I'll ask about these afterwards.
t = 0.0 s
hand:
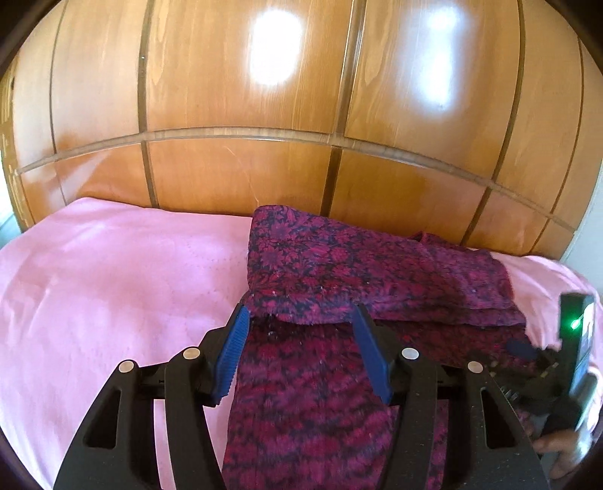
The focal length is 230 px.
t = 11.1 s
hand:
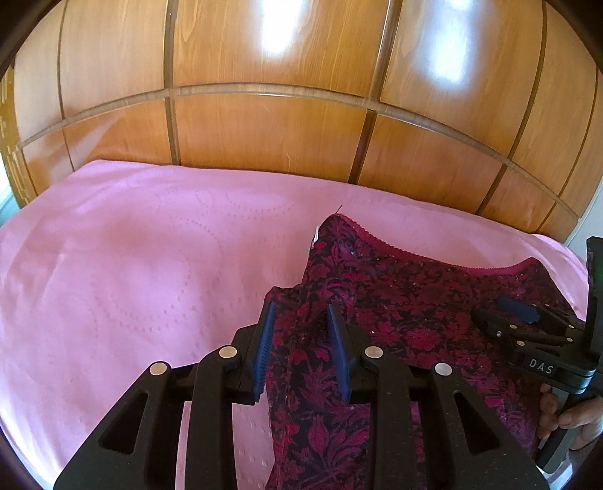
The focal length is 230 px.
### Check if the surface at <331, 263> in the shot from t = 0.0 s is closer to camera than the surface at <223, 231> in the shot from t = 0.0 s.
yep

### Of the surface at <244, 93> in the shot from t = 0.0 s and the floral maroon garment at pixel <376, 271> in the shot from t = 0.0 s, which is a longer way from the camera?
the surface at <244, 93> in the shot from t = 0.0 s

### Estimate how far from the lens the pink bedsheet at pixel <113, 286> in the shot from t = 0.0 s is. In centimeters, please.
23.2 cm

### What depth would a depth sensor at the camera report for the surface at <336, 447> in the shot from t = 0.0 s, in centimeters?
12.8 cm

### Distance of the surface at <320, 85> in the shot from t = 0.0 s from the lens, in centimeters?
27.3 cm

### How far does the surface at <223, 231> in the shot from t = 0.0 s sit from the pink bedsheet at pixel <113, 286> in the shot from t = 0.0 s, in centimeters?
19.3 cm

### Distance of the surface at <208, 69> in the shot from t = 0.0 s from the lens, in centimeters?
25.1 cm

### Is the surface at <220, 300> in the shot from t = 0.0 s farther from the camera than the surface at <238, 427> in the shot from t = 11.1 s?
yep

